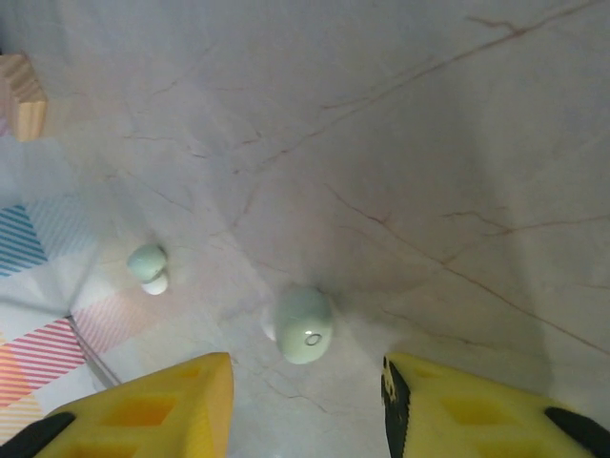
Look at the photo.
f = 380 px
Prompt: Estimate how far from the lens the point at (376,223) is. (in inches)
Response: 3.2 inches from the camera.

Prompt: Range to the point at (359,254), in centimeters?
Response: 8.6 centimeters.

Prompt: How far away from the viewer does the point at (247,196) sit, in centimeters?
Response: 11.0 centimeters from the camera.

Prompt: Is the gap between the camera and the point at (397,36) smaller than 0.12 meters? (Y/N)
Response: Y.

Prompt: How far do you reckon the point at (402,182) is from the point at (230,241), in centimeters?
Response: That's roughly 7.1 centimeters.

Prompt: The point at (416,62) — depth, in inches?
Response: 2.4 inches or so.

